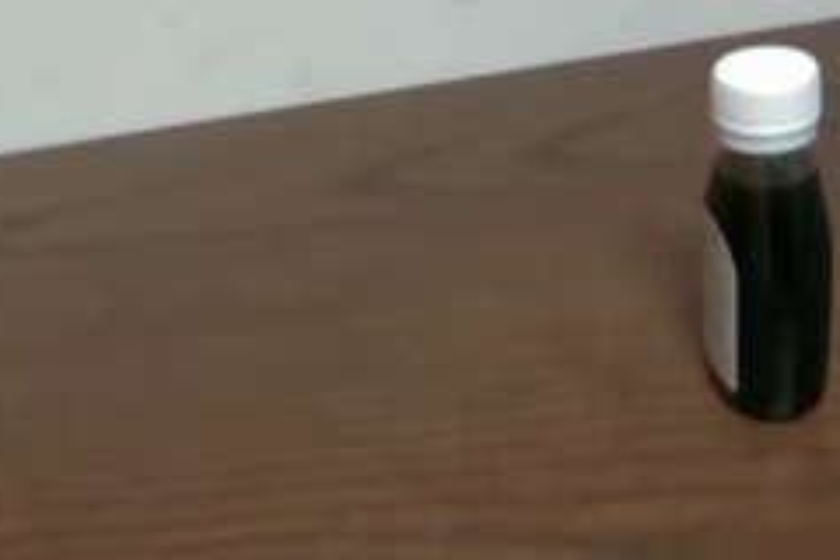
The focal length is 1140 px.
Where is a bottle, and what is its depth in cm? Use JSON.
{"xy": [768, 257], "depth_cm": 33.0}
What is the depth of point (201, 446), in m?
0.391
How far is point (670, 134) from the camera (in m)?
0.531
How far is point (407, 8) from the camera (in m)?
0.594
